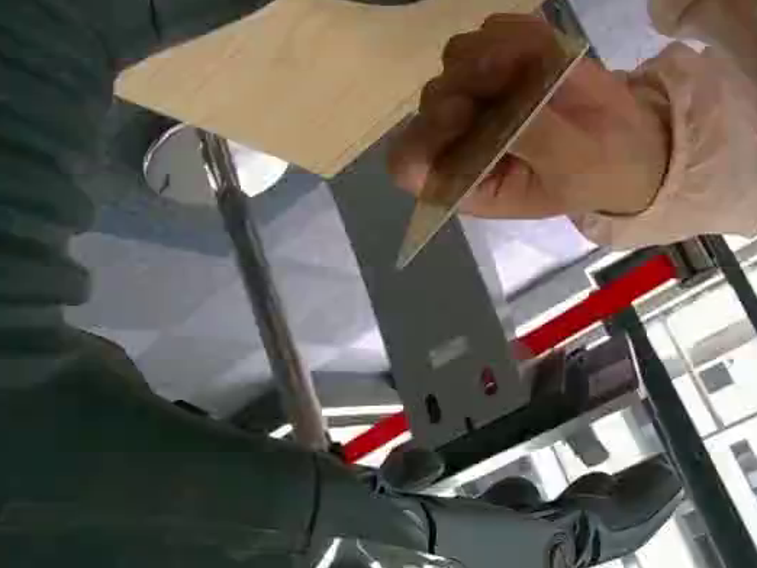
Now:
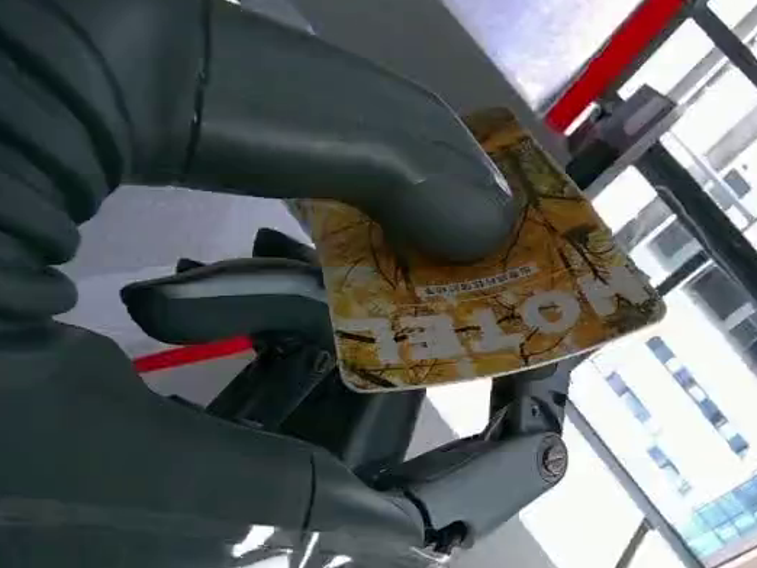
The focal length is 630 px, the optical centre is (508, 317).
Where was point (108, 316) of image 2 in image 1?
hidden
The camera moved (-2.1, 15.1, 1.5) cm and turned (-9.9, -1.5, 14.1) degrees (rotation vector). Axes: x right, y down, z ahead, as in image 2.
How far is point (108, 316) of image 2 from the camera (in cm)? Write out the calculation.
In image 1: hidden, so can't triangulate
Depth ≈ 215.7 cm
